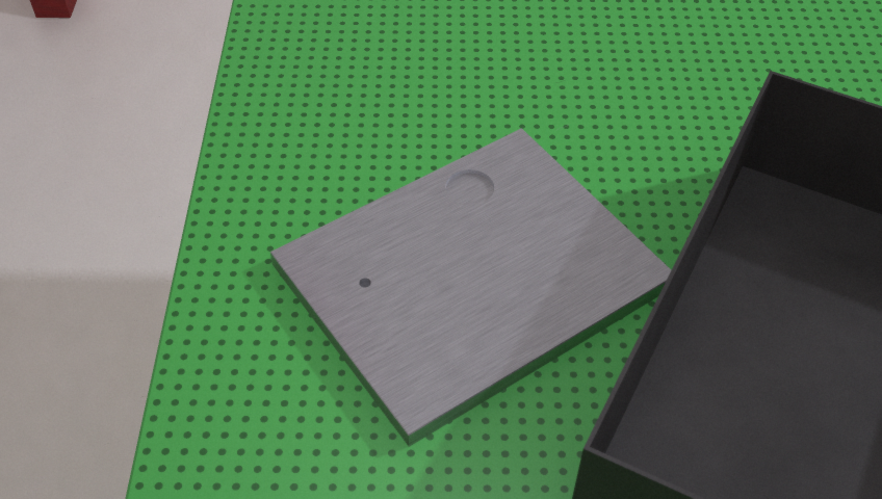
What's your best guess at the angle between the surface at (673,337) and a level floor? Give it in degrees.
0
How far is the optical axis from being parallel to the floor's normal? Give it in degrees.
40
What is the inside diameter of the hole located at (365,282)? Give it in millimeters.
7
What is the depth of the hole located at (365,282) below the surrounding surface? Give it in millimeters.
8
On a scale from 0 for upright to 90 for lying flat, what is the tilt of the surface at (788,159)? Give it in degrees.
0
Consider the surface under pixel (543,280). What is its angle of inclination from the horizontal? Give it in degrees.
0
